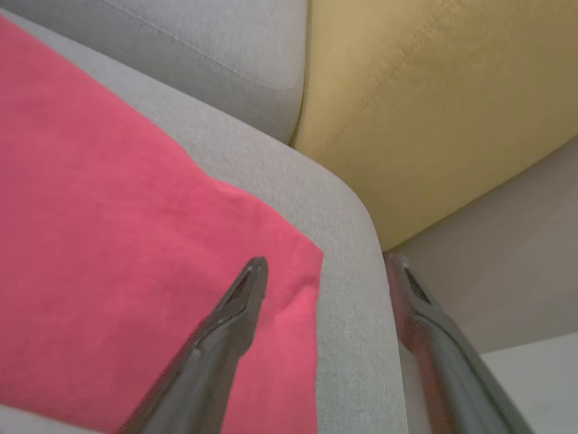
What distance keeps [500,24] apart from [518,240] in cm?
30.4

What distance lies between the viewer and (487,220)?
470 mm

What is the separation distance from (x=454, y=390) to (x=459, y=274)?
52.0 cm

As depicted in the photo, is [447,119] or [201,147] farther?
[447,119]

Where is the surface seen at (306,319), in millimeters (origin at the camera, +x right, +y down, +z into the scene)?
(10, 60, 170)

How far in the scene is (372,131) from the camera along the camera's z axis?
1.314 ft

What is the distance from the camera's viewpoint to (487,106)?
344 millimetres

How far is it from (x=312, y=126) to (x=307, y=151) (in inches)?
1.45

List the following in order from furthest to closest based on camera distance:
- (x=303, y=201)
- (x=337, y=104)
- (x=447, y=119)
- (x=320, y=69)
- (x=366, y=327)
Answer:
(x=320, y=69)
(x=337, y=104)
(x=447, y=119)
(x=303, y=201)
(x=366, y=327)

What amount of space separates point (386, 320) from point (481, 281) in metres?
0.29

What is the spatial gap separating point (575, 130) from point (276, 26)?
1.533 feet

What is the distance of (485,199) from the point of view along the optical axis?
478mm

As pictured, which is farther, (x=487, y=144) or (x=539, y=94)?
(x=487, y=144)

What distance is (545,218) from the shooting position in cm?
39.5

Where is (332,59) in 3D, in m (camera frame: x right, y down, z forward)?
(0.067, -0.237, 0.461)

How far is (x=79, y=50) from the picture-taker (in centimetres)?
27.6

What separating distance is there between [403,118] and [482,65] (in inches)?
3.93

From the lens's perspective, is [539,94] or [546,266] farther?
[546,266]

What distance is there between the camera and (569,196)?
374 millimetres

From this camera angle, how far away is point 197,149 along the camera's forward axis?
0.854ft

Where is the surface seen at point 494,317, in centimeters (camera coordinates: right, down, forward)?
(33.0, 16.1, 43.0)

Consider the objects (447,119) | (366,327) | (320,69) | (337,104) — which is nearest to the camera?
(366,327)

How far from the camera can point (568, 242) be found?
1.184 feet
